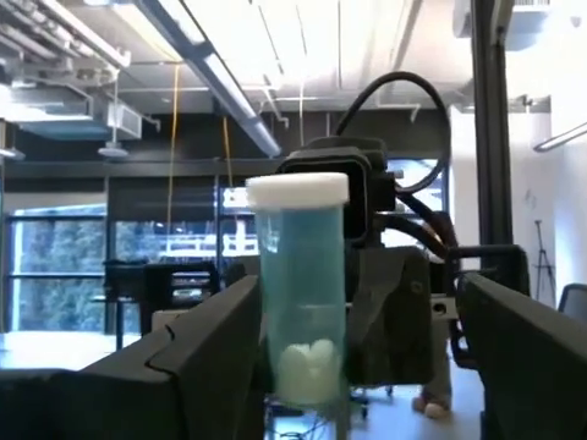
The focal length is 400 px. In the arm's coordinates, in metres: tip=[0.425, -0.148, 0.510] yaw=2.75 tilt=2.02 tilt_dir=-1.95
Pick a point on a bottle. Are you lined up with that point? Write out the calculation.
Bottle: pixel (301, 292)
Where the gripper would land if lowered vertically: (358, 367)
Error right in the picture ≈ -0.015 m
Error up in the picture ≈ -0.010 m (as if seen from straight overhead; perspective puts the point's pixel above the landing spot)
Picture right, in the arm's axes = (cos(yaw), sin(yaw)) = (cos(2.75), sin(2.75)) = (-0.924, 0.382)
Picture up, in the arm's axes = (-sin(yaw), cos(yaw)) = (-0.382, -0.924)
Move = error right · picture right + error up · picture up = -0.015 · (-0.924, 0.382) + (-0.010) · (-0.382, -0.924) = (0.018, 0.004) m
Goal = tip + move = (0.425, -0.148) + (0.018, 0.004) = (0.443, -0.144) m
Distance to move = √(0.018² + 0.004²) = 0.018 m
Lined up (within 0.02 m)? 0.018 < 0.02, so yes
